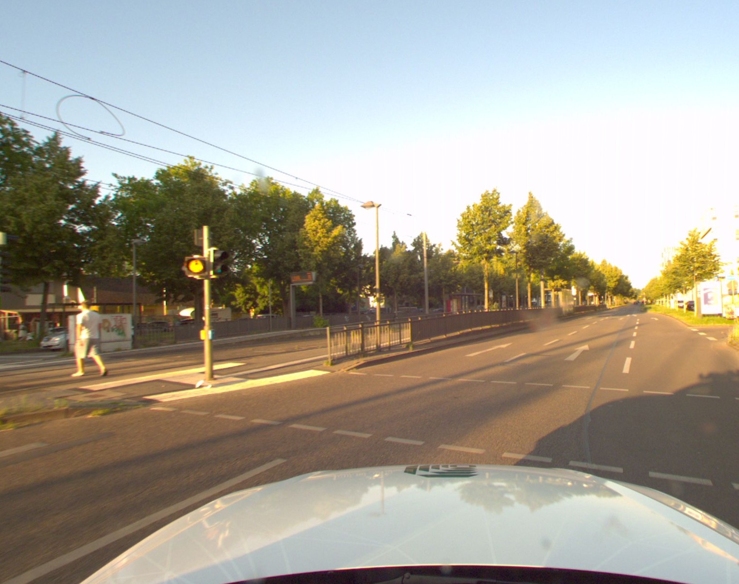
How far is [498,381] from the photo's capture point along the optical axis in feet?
28.1

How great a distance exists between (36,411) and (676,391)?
32.9 feet

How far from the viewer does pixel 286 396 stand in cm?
797

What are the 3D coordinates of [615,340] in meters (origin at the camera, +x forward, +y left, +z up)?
(17.27, -10.46, -2.02)

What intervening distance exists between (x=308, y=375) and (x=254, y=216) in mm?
38197

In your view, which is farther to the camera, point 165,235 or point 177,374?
point 165,235

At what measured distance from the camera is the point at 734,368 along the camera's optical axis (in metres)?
9.16

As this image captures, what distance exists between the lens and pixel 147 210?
39758 millimetres

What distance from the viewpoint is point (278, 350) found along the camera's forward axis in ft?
54.5

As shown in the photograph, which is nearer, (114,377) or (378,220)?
(114,377)

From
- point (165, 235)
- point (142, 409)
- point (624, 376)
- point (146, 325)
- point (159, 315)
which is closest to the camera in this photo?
point (142, 409)

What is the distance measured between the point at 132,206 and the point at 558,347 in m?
41.8

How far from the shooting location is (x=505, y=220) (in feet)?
73.5

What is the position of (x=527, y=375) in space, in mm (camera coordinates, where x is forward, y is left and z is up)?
(9117, -3445, -1782)

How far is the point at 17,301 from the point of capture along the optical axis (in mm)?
51470

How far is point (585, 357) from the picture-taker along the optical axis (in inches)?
466

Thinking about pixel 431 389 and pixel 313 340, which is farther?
pixel 313 340

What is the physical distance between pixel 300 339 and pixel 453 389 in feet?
51.9

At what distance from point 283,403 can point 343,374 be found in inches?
115

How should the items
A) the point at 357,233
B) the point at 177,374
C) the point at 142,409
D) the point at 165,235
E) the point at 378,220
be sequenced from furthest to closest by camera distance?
the point at 357,233
the point at 165,235
the point at 378,220
the point at 177,374
the point at 142,409

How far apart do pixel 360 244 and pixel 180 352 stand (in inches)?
1412

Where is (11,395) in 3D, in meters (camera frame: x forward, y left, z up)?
(9.05, 6.38, -1.86)

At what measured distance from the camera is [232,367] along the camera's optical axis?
11.8 metres
